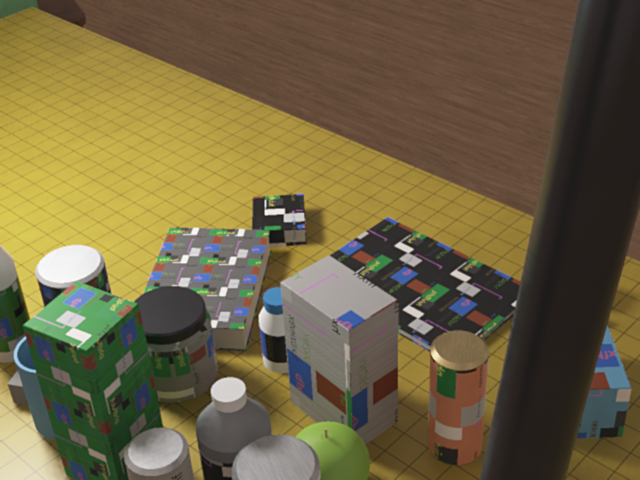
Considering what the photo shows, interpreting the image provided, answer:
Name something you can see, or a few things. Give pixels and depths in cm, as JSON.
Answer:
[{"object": "book", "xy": [217, 276], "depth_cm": 116.6}, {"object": "bottle", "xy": [228, 427], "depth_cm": 85.8}]

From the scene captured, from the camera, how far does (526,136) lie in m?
2.80

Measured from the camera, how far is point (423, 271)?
47.04 inches

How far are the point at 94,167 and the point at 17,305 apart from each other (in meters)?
0.40

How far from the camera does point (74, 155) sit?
1475 millimetres

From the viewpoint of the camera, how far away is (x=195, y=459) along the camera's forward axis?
982 mm

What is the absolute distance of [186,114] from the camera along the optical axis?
1563 mm

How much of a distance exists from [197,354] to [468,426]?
0.29 m

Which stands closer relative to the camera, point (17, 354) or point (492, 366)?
point (17, 354)

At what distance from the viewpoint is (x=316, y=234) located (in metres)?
1.28

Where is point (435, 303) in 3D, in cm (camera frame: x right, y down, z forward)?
(13.4, 7.4, 114.5)

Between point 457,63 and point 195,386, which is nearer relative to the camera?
point 195,386

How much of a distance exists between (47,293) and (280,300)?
25.0 cm

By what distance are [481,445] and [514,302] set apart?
0.755 feet

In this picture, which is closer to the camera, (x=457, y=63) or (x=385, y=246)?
(x=385, y=246)

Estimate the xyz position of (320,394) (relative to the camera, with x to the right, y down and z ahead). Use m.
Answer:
(0.001, 0.153, 0.980)

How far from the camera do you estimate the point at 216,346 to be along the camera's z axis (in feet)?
3.65

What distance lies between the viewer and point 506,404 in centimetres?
56.3
